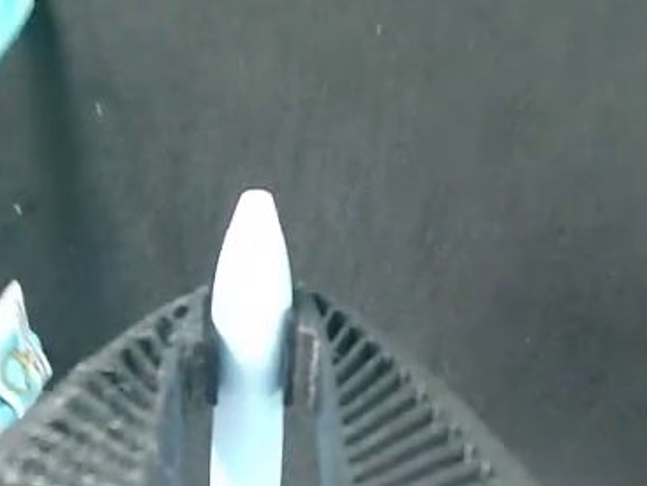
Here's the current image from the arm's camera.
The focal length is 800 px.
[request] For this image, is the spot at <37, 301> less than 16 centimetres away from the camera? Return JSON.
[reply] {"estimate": false}
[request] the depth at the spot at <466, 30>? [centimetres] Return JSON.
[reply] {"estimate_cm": 26.1}
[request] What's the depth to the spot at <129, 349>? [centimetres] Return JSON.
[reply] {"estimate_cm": 11.1}
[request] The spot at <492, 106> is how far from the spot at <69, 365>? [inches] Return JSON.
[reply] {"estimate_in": 5.9}
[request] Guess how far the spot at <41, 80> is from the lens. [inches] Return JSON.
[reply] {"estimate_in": 10.3}
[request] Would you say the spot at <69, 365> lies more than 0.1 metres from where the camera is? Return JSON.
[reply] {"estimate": true}
